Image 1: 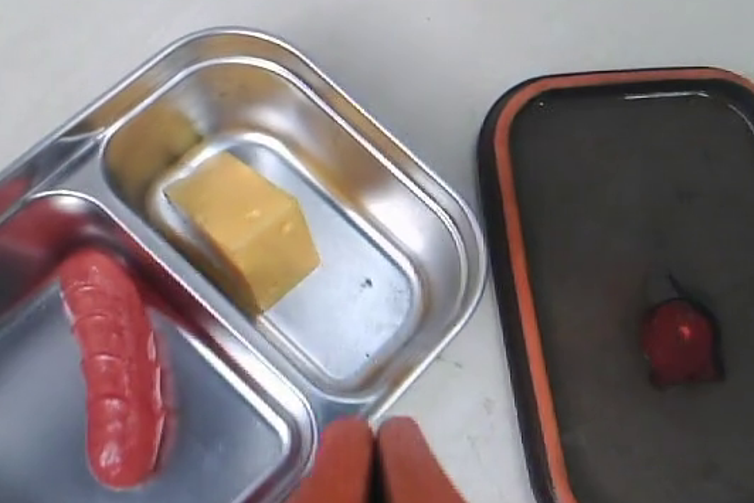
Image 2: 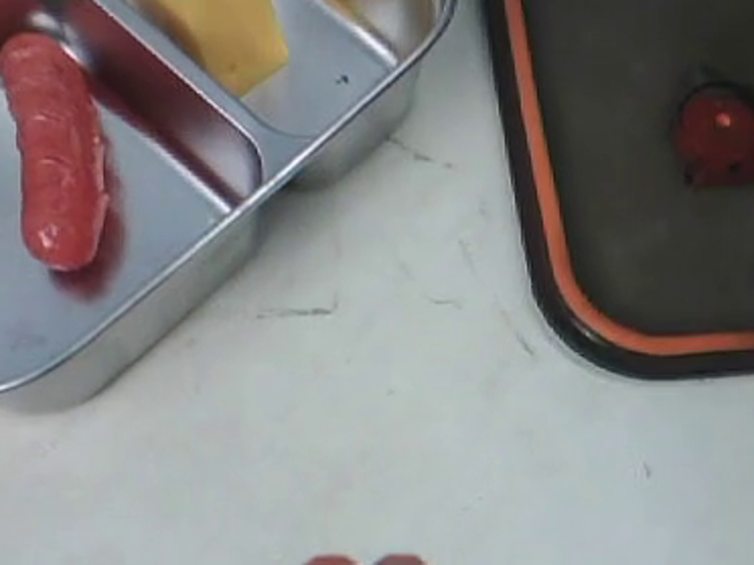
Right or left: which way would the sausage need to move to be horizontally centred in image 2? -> right
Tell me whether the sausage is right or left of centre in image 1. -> left
